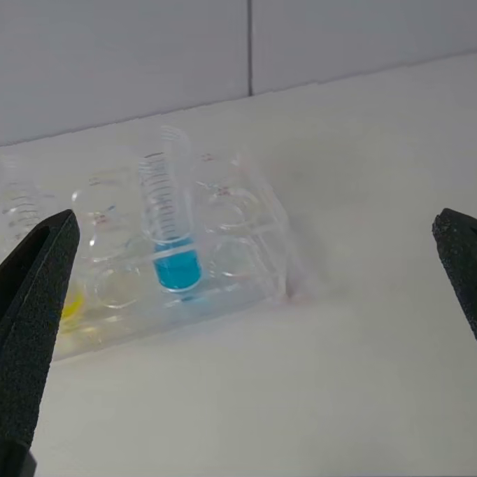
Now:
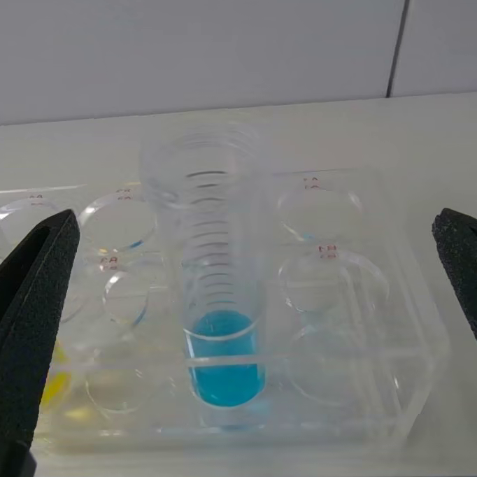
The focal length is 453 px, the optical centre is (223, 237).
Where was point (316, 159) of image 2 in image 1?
[208, 147]
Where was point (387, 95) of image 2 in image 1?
[249, 94]
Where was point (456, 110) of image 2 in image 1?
[297, 99]
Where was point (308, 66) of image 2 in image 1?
[190, 81]
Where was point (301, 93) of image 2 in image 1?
[188, 101]
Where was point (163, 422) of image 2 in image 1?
[144, 321]
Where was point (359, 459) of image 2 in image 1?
[264, 312]
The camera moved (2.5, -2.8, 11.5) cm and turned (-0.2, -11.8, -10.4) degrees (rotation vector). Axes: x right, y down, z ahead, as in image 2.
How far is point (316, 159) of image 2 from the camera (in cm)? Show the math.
Same point in image 1: (208, 147)
Lens distortion: small
Corrected for the turn = (208, 147) rotated by (0.2, 11.8, 10.4) degrees = (319, 151)
Disparity in y = 151 − 159 = -8 px, too small to triangulate
Depth ≈ 30.5 cm
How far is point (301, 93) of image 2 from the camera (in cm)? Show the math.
Same point in image 1: (188, 101)
Lens distortion: small
Corrected for the turn = (188, 101) rotated by (0.2, 11.8, 10.4) degrees = (307, 102)
Disparity in y = 102 − 93 = 9 px, too small to triangulate
Depth ≈ 34.9 cm
